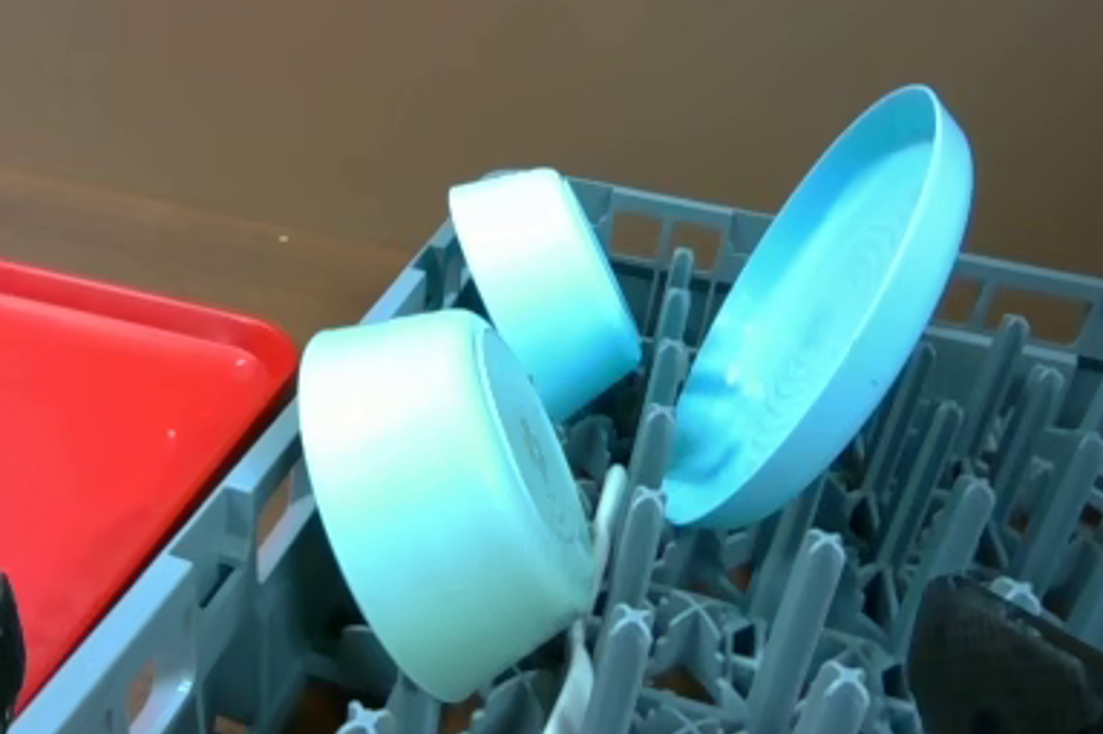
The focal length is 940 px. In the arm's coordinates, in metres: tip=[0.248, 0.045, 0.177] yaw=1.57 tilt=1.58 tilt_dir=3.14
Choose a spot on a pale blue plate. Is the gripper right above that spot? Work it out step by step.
Pale blue plate: at (851, 231)
Where the gripper would land: below the picture
Error right in the picture: about 0.169 m
Error up in the picture: about 0.295 m
Picture right, in the arm's axes = (cos(yaw), sin(yaw)) = (cos(1.57), sin(1.57)) = (0.001, 1.000)
Picture up, in the arm's axes = (-sin(yaw), cos(yaw)) = (-1.000, 0.001)
Move = error right * picture right + error up * picture up = 0.169 * (0.001, 1.000) + 0.295 * (-1.000, 0.001) = (-0.295, 0.169) m
Target = tip + move = (0.248, 0.045) + (-0.295, 0.169) = (-0.047, 0.214) m
Distance to move = sqrt((-0.295)^2 + 0.169^2) = 0.340 m
Lined up (within 0.02 m)? 0.340 >= 0.02, so no
